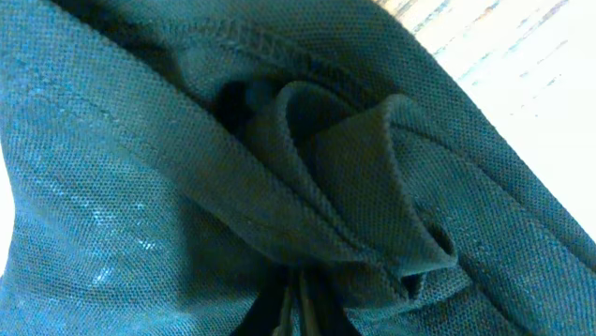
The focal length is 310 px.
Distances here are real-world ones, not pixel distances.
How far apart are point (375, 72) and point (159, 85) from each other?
0.05 meters

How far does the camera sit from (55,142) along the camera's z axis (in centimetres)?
7.4

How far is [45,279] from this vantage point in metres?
0.09

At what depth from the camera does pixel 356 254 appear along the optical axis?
0.07 metres

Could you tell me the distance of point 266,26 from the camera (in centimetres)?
6.6

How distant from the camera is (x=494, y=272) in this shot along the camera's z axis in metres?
0.08

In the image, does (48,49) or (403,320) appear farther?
(403,320)

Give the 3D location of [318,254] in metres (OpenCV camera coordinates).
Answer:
(0.005, 0.021, 0.075)

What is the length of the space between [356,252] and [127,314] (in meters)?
0.07

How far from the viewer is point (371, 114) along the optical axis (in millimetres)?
67

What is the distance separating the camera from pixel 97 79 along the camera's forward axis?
6.6 centimetres

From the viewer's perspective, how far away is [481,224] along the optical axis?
7.7cm

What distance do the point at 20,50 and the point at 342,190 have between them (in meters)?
0.08

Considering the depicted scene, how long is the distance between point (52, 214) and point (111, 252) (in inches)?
0.73

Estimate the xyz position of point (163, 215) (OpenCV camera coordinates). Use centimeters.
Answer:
(-3.5, 1.2, 7.9)

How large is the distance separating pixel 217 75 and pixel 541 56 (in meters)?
0.07

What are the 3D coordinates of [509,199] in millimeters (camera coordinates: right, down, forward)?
(52, 8, 75)

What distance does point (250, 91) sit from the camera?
0.07 metres
